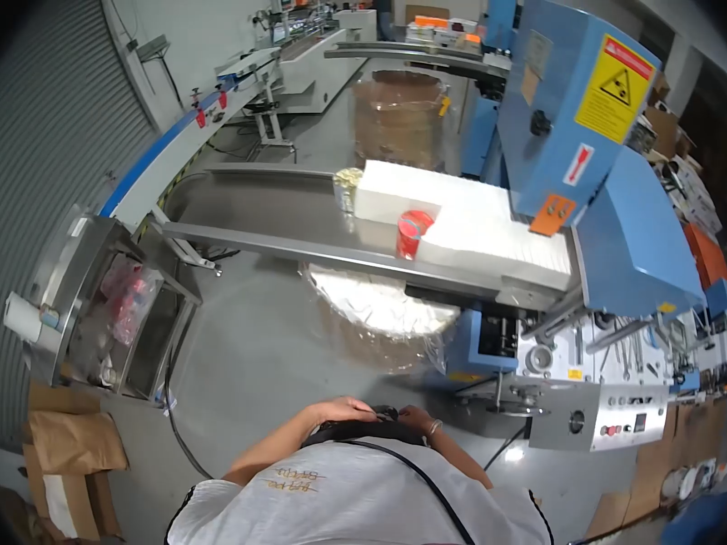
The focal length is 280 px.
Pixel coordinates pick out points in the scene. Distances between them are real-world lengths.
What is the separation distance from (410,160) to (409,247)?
1.283m

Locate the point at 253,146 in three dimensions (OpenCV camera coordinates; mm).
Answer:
(-1022, -1174, 2278)

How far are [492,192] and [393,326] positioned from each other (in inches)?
18.87

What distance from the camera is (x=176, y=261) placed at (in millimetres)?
1542

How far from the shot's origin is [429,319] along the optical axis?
852mm

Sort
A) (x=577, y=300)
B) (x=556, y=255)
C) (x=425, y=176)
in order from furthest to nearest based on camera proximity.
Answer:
(x=425, y=176), (x=556, y=255), (x=577, y=300)

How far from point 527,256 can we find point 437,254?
20.8cm

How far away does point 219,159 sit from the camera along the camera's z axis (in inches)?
94.32

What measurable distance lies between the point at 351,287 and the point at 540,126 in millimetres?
721

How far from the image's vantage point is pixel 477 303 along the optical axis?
70.2cm

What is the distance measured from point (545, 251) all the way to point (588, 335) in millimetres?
421

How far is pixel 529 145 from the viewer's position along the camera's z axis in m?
0.440

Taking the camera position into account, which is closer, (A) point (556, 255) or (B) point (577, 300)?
(B) point (577, 300)

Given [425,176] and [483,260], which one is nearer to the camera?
[483,260]

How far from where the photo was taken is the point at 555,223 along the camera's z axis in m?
0.508

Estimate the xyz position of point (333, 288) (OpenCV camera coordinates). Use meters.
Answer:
(-0.097, 0.053, 0.913)

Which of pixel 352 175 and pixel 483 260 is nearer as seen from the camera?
pixel 483 260

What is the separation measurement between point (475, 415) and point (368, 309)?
0.890m

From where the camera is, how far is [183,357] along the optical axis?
4.600ft

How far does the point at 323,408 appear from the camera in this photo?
48.1 centimetres

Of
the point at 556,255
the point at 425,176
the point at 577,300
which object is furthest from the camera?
the point at 425,176

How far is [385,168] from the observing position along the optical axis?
2.248ft

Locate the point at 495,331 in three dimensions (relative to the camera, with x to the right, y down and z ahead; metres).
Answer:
(0.537, 0.236, 1.027)
